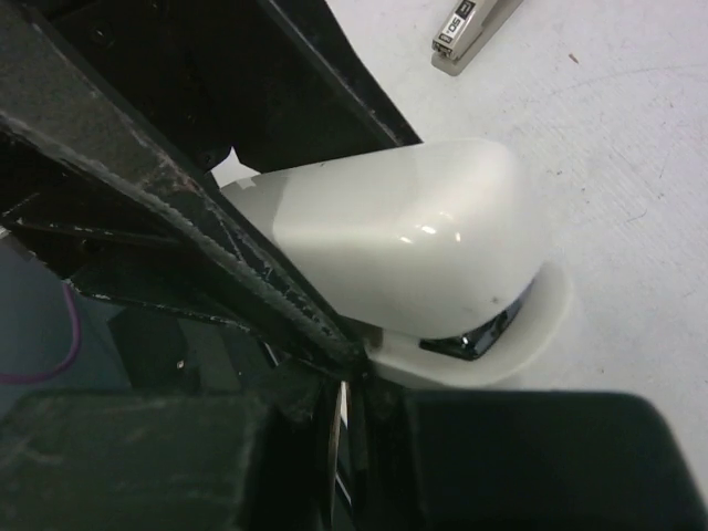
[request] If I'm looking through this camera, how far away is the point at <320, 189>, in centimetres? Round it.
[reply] Approx. 8 cm.
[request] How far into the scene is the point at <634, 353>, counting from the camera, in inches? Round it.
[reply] Approx. 13 in.
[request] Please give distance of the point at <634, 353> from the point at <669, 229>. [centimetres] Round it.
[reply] Approx. 10 cm.
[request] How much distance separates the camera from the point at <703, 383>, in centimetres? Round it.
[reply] Approx. 31 cm.
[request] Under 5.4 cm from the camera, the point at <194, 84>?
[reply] No.
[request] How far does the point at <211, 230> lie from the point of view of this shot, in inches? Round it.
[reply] Approx. 3 in.
